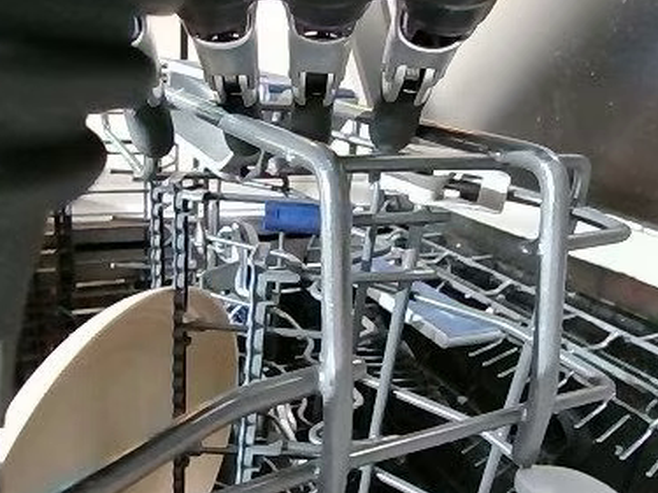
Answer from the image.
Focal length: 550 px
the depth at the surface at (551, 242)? 0.101 m
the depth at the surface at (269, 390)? 0.107 m
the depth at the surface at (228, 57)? 0.145 m
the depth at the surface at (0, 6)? 0.042 m
